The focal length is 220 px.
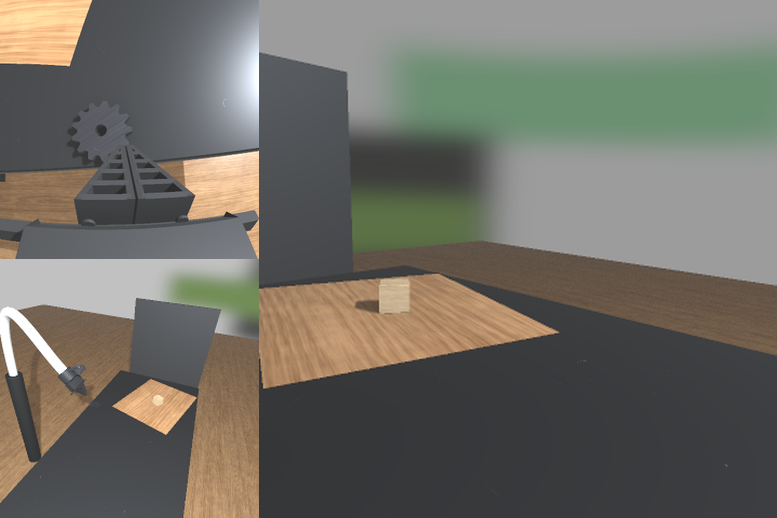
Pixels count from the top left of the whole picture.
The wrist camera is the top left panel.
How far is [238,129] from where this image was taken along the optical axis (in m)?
0.194

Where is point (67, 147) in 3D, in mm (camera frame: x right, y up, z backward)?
(-61, -18, -206)

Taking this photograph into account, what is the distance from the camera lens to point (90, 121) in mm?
201

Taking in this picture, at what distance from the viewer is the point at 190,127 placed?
199mm

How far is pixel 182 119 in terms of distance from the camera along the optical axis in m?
0.201

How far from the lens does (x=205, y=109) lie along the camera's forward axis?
201 millimetres

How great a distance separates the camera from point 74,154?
20.4 centimetres

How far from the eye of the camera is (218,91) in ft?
0.667

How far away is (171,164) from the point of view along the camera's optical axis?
886mm

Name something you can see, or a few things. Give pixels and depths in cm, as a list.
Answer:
- gear (99,120): 20.0 cm
